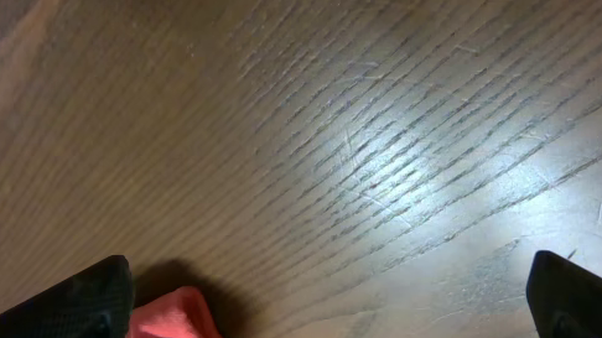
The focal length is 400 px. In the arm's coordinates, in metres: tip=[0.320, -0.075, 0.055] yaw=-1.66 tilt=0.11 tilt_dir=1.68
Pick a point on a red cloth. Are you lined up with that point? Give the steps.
Red cloth: pixel (172, 334)
Spot straight below the gripper: (346, 154)
Error right in the image ≈ -0.084 m
Error up in the image ≈ -0.102 m
Image right, in the arm's axes = (cos(yaw), sin(yaw)) = (cos(-1.66), sin(-1.66)) = (-0.089, -0.996)
Image up, in the arm's axes = (-sin(yaw), cos(yaw)) = (0.996, -0.089)
Move = error right × image right + error up × image up = -0.084 × (-0.089, -0.996) + (-0.102) × (0.996, -0.089) = (-0.094, 0.093) m
Target = tip + move = (0.320, -0.075) + (-0.094, 0.093) = (0.226, 0.018) m
Length of the move = √((-0.094)² + 0.093²) = 0.132 m
Lined up (within 0.02 m)? 0.132 ≥ 0.02, so no
